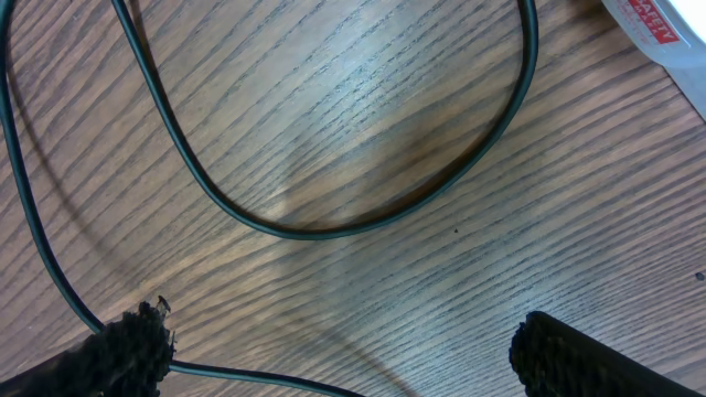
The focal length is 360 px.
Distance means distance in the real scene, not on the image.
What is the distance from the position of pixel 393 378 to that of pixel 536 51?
167 mm

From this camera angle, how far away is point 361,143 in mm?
158

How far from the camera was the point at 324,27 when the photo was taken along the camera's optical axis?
148mm

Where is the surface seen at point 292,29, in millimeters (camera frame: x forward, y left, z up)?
(150, 24, 70)

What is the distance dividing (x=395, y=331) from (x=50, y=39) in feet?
0.711

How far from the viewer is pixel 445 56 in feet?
0.472

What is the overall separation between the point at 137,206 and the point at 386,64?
0.142m

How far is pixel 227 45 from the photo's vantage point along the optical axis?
0.155 meters

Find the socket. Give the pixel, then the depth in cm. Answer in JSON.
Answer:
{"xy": [660, 32], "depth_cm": 9.8}

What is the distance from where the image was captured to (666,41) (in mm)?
99

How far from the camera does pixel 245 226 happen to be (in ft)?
0.580

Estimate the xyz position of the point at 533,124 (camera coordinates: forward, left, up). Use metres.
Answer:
(0.145, -0.075, 0.030)

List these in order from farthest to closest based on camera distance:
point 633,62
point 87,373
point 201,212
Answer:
point 201,212, point 633,62, point 87,373

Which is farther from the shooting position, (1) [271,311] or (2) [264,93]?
(1) [271,311]

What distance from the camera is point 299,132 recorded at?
0.528ft

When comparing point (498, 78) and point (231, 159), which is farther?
point (231, 159)

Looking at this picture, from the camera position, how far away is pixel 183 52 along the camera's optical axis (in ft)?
0.521

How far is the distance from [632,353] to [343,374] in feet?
0.455
